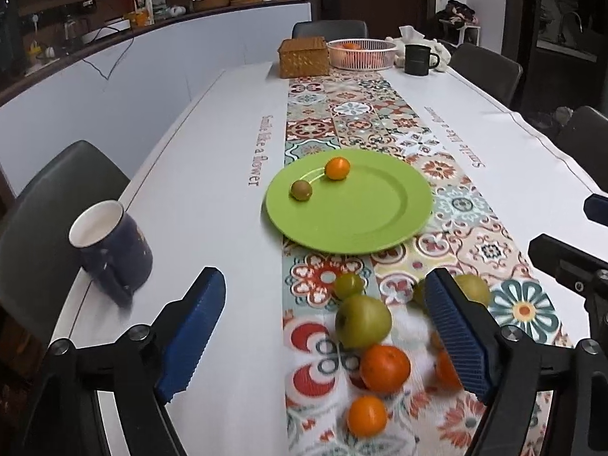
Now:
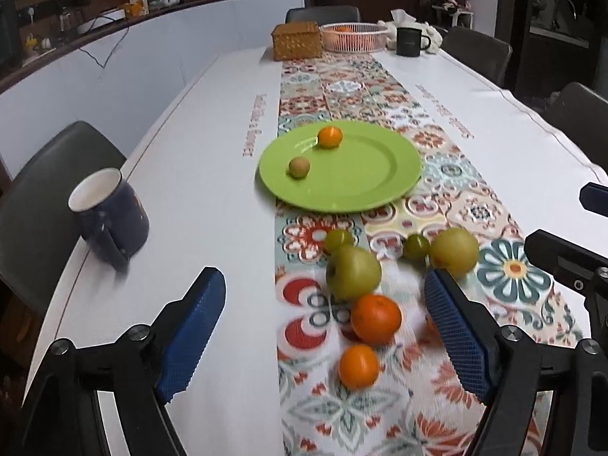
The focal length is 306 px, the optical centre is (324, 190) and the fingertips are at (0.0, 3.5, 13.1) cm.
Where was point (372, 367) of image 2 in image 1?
[379, 416]
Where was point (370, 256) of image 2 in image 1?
[380, 304]
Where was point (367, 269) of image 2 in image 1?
[378, 320]
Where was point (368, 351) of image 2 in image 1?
[376, 401]
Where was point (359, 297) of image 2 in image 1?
[369, 347]
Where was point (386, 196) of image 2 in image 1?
[397, 237]
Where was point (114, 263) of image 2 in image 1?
[116, 298]
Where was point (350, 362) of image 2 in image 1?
[358, 411]
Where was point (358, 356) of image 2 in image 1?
[366, 406]
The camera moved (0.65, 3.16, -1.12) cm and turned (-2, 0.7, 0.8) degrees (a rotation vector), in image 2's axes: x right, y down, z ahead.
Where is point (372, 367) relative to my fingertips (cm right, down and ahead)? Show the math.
Match in image 1: (379, 416)
Lens distortion: too large to triangulate
Depth by eye ≈ 19.0 cm
Right of the camera ≈ 3.4 cm
Down from the camera ≈ 12.6 cm
Offset = (right, down, depth) - fingertips = (3.4, 12.6, 19.0) - (0.0, 3.5, 13.1) = (3.4, 9.1, 5.9) cm
Would the fingertips close on that exact spot? no
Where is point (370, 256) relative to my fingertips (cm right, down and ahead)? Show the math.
Match in image 1: (380, 304)
Lens distortion: too large to triangulate
Depth by eye ≈ 25.1 cm
Right of the camera ≈ 3.9 cm
Down from the camera ≈ 5.5 cm
Offset = (right, down, depth) - fingertips = (3.9, 5.5, 25.1) - (0.0, 3.5, 13.1) = (3.9, 2.0, 12.0) cm
Would the fingertips close on that exact spot? no
